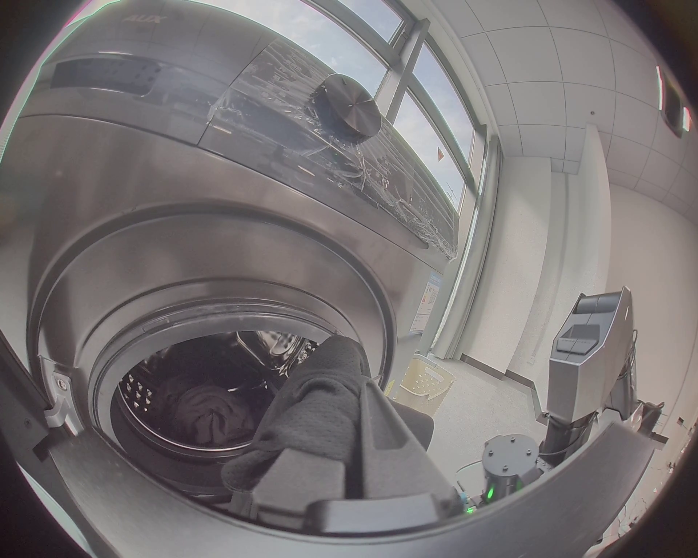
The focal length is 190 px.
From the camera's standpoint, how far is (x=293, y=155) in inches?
4.47

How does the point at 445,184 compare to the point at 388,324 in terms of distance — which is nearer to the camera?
the point at 388,324

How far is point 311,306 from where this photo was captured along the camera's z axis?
17.4 centimetres

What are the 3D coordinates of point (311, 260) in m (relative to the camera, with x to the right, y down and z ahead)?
(-0.031, -0.015, 0.157)

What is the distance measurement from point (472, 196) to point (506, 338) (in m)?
1.657

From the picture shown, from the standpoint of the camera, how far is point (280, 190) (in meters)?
0.118

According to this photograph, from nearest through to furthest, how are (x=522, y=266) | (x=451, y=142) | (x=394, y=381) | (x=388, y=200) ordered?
1. (x=388, y=200)
2. (x=394, y=381)
3. (x=451, y=142)
4. (x=522, y=266)

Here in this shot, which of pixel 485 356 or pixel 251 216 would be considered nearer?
pixel 251 216

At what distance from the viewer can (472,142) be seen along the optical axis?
1.673 metres

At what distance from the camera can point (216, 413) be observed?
25.5 cm

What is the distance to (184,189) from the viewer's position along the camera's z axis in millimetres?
82

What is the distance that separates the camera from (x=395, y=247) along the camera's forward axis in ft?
0.690

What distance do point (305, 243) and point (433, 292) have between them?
0.854 feet

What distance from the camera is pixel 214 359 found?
342 mm

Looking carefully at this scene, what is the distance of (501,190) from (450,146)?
1.045 metres

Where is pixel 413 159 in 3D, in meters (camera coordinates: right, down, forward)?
(0.080, -0.146, 0.200)

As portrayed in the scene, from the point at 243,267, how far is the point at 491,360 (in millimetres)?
2635

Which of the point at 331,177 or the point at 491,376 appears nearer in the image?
the point at 331,177

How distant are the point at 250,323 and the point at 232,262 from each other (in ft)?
0.159

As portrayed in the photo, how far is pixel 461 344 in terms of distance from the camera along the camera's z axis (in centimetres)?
204.3

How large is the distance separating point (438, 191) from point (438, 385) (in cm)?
91.0

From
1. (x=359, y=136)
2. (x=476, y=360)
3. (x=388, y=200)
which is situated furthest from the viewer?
(x=476, y=360)

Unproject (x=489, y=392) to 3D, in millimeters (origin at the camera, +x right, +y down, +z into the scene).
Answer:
(1333, 1078, 1342)
